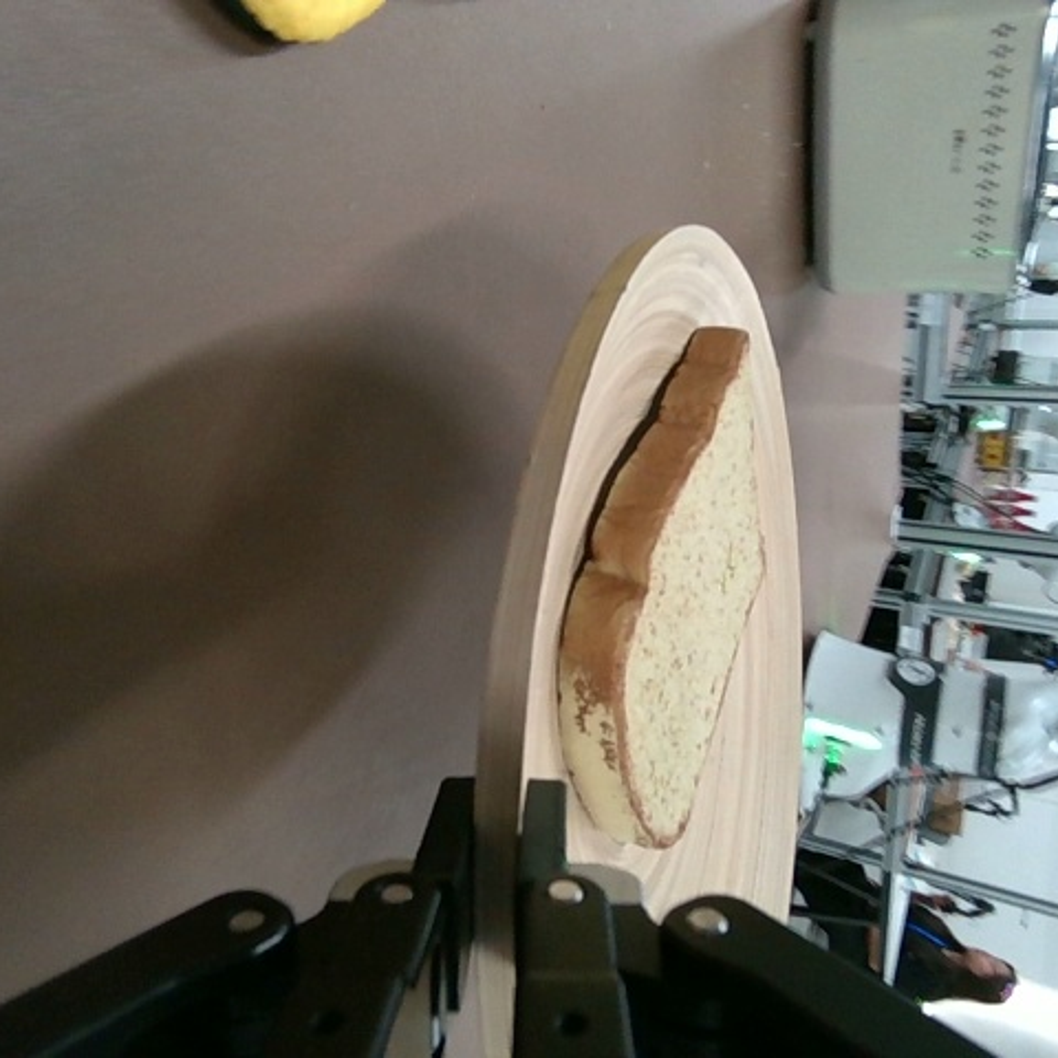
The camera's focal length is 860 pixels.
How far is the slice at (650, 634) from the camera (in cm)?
22.6
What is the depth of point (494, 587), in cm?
36.8
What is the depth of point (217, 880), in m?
0.250
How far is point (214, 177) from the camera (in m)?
0.220
